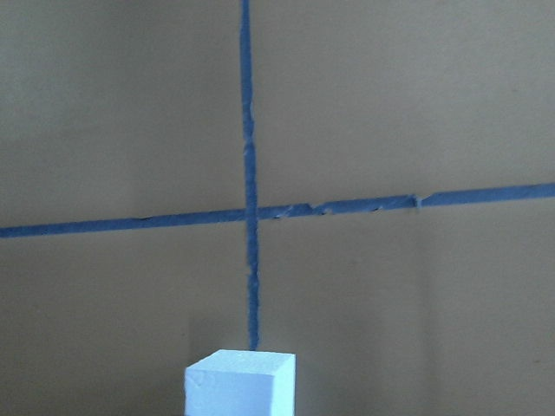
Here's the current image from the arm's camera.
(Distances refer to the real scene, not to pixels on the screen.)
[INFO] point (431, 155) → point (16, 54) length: 40.3 centimeters
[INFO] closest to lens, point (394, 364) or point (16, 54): point (394, 364)
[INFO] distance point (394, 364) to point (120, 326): 21.8 centimeters
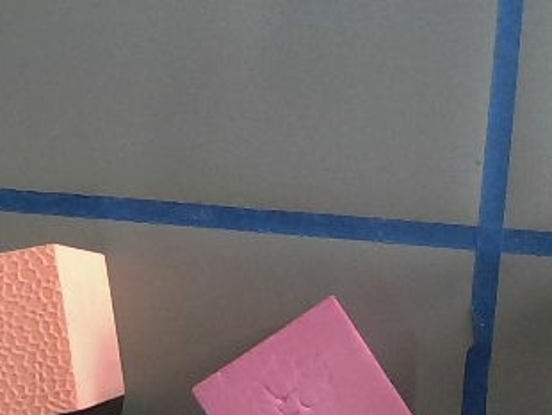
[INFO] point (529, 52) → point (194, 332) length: 17.9 centimeters
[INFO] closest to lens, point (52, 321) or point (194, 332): point (52, 321)
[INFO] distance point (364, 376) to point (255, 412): 3.9 centimeters
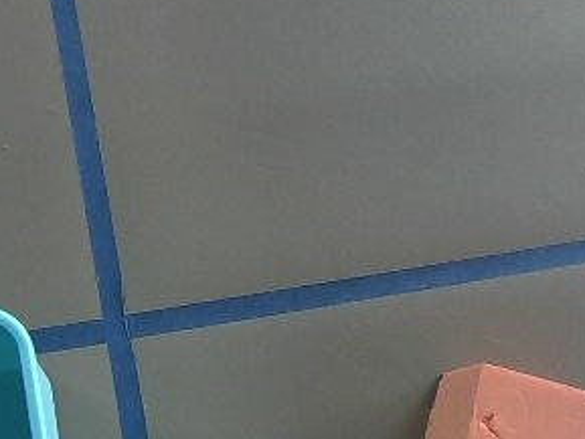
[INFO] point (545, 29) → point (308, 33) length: 10.3 centimeters
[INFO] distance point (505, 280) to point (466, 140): 6.1 centimeters
